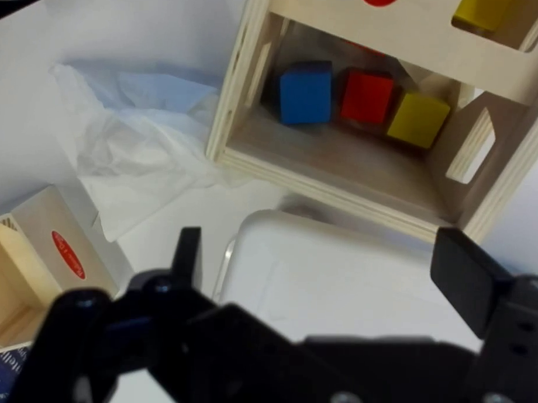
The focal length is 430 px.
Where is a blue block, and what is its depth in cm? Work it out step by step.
Location: (306, 93)
Edge pixels: (279, 92), (330, 92)
Span in pixels = 330 - 279 = 51 px
Physical span ≈ 3.1 cm
Depth = focal length · physical span / span in pixels = 430 · 3.1 / 51 = 26.1 cm
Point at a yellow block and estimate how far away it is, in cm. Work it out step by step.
Location: (419, 120)
Edge pixels: (408, 143), (429, 96)
Span in pixels = √((429 - 408)² + (143 - 96)²) = 51 px
Physical span ≈ 3.2 cm
Depth = focal length · physical span / span in pixels = 430 · 3.2 / 51 = 27.0 cm
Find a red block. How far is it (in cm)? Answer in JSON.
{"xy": [367, 96], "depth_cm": 28.3}
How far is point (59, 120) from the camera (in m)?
0.39
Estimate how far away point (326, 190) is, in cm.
20.6
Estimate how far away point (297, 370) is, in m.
0.08
